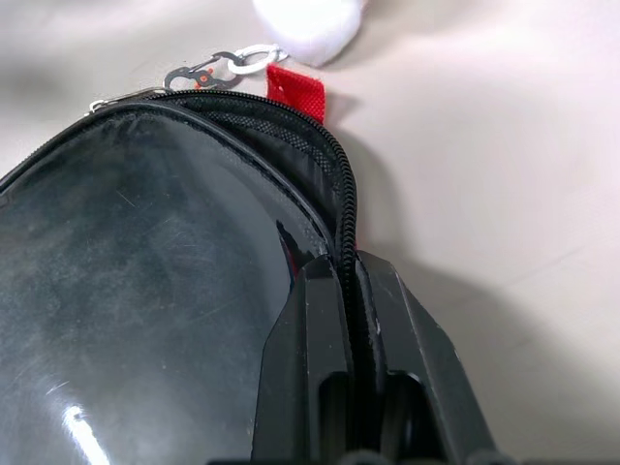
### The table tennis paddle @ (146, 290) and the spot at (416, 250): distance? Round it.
roughly 8 cm

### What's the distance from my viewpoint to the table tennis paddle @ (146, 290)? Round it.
roughly 12 cm

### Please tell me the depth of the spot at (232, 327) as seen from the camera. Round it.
roughly 10 cm

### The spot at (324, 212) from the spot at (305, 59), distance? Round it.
roughly 9 cm

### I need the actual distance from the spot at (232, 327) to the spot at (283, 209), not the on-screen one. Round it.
roughly 3 cm

